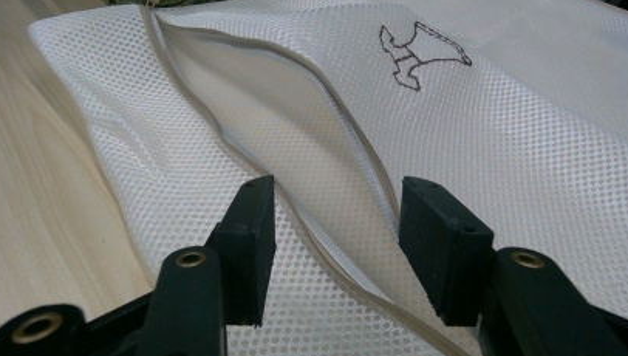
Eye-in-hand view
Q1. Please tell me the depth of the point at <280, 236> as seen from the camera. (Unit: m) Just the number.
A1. 0.168

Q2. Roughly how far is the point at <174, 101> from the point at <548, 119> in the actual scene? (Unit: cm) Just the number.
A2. 24.8

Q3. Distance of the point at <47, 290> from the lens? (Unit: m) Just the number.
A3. 0.153

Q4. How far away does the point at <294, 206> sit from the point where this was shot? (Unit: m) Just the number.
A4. 0.180

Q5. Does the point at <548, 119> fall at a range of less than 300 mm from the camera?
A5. Yes

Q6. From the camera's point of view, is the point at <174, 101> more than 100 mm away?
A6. Yes

